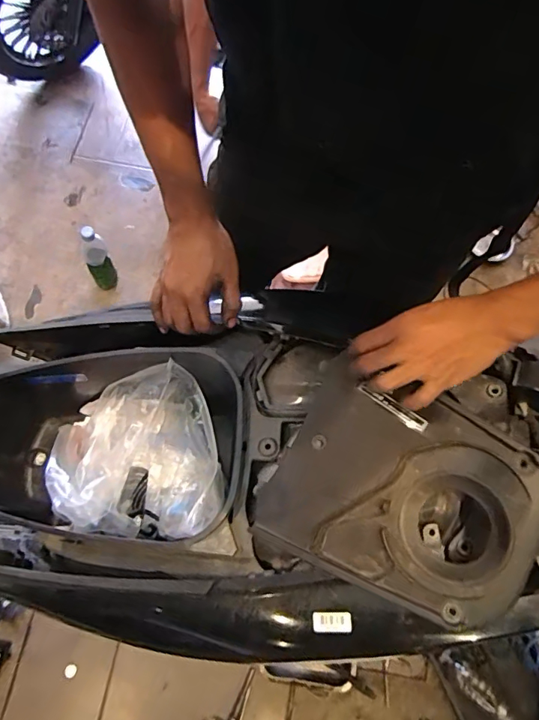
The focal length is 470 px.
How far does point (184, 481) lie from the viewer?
0.575 metres

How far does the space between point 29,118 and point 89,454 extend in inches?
60.67

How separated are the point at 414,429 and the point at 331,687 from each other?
2.853ft

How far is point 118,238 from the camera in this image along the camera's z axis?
142.6 centimetres

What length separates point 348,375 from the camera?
0.470 meters

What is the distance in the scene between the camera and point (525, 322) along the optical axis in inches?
15.18

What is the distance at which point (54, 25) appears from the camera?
140.7 centimetres

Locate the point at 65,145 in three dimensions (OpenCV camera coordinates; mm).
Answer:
(-681, -714, 1568)

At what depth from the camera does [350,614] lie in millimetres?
426

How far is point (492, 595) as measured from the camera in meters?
0.377

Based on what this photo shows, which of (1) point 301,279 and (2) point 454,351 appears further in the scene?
(1) point 301,279

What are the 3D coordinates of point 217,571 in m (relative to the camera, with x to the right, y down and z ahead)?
(-0.052, 0.209, 0.466)

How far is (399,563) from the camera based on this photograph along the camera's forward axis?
411mm

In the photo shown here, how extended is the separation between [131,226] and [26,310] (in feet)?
1.294

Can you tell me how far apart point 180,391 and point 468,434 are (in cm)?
32.5

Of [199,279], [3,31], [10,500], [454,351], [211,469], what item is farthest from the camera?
[3,31]

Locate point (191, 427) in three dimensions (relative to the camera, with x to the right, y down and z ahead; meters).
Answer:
(-0.096, 0.083, 0.580)

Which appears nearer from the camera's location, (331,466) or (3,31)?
(331,466)

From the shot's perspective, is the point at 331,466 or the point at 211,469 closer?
the point at 331,466

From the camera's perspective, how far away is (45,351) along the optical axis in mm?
702

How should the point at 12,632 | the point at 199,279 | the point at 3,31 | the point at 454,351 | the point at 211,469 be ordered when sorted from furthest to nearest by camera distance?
the point at 3,31 → the point at 12,632 → the point at 211,469 → the point at 199,279 → the point at 454,351

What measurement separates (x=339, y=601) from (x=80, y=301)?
1.176 metres

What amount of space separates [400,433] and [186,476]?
28.3 centimetres
